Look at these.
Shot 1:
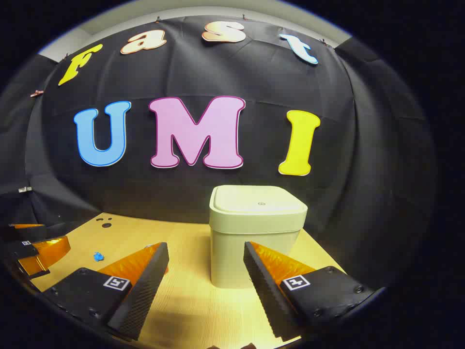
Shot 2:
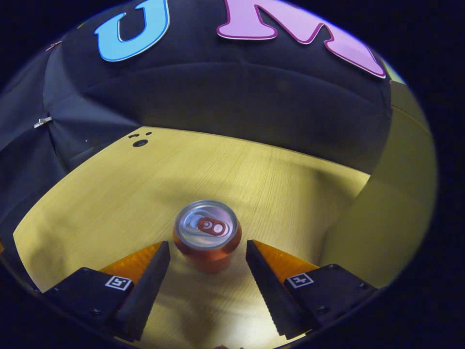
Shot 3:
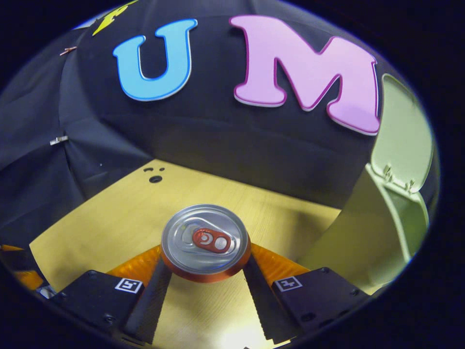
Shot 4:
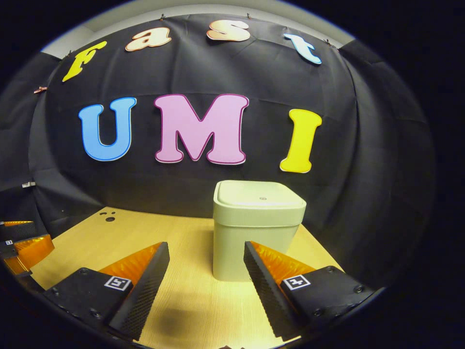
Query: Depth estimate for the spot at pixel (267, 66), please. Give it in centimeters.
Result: 46.4 cm.
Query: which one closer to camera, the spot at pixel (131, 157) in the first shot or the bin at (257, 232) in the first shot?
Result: The bin at (257, 232) in the first shot.
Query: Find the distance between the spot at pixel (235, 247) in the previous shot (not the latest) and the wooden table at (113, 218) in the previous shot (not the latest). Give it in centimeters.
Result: 45.0 cm.
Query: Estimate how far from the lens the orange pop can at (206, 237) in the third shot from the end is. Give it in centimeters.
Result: 10.8 cm.
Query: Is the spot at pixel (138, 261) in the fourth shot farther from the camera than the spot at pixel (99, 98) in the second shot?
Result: No.
